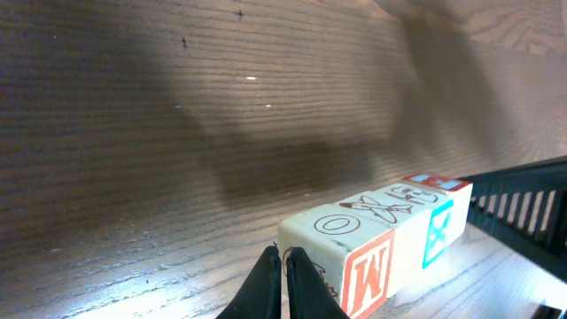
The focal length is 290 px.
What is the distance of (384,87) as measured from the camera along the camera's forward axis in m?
0.23

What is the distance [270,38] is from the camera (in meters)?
0.17

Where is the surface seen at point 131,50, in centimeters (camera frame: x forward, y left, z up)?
(12.5, 6.8, 4.8)

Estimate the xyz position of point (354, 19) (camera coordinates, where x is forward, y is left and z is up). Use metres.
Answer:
(0.214, -0.052, 0.105)

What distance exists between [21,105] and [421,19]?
0.30 metres

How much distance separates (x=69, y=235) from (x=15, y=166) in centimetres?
3.1

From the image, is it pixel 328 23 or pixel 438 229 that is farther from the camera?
pixel 328 23

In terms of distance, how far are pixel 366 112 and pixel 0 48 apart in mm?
199

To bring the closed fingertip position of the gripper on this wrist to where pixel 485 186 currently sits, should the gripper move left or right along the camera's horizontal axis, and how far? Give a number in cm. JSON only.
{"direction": "right", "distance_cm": 11.4}

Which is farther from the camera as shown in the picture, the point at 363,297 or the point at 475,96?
the point at 475,96

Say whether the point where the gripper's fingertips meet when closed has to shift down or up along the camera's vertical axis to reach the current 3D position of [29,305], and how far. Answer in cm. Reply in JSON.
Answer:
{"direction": "down", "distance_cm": 1.8}

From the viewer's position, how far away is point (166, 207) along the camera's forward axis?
131 millimetres

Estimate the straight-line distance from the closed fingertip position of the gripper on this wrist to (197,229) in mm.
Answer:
60

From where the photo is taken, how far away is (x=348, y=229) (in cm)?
10.1

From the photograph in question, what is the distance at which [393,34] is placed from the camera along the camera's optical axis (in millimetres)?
243

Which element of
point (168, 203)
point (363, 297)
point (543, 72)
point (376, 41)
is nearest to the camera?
point (363, 297)

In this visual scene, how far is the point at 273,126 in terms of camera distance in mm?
167

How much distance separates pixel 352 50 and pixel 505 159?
1.017 ft

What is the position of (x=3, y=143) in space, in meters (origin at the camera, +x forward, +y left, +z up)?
(0.100, 0.099, 0.006)

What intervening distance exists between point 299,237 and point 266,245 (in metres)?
0.07

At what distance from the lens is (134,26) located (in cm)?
12.6

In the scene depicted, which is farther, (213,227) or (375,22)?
(375,22)

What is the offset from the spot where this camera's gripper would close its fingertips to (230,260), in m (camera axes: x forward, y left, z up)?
(0.053, 0.027, -0.018)

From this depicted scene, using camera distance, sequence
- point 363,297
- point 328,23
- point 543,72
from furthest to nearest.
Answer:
point 543,72 > point 328,23 > point 363,297

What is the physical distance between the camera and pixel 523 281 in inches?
15.56

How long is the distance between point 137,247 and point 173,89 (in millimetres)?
73

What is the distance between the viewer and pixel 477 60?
343 mm
